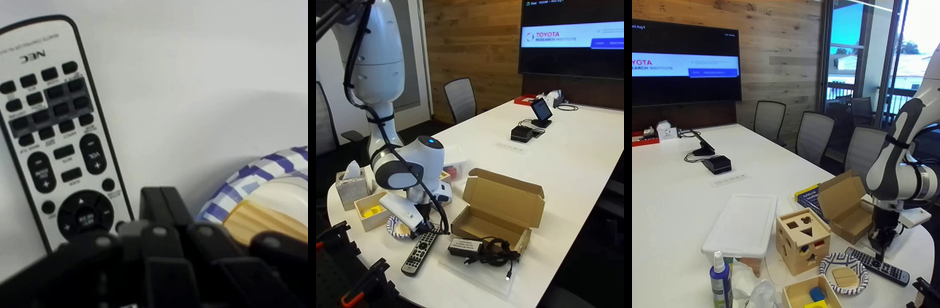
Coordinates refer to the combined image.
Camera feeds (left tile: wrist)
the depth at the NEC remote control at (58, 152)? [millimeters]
203 millimeters
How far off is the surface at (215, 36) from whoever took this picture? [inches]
9.6 inches
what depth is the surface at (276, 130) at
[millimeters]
272 millimeters
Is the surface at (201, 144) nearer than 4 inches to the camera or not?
No
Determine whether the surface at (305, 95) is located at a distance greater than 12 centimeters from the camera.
Yes
